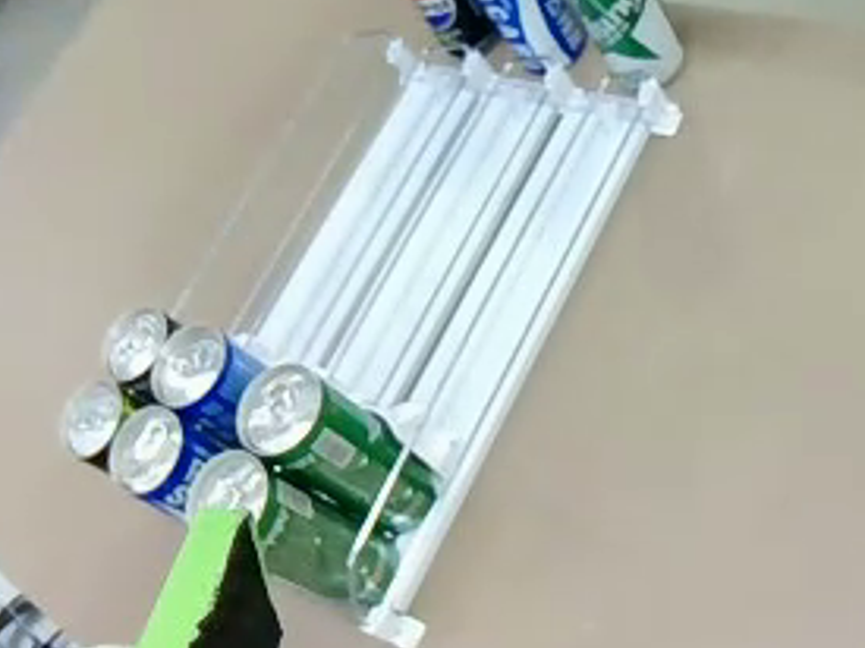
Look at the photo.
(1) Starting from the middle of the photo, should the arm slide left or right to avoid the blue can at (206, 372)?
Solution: right
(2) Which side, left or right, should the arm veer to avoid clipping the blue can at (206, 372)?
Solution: right
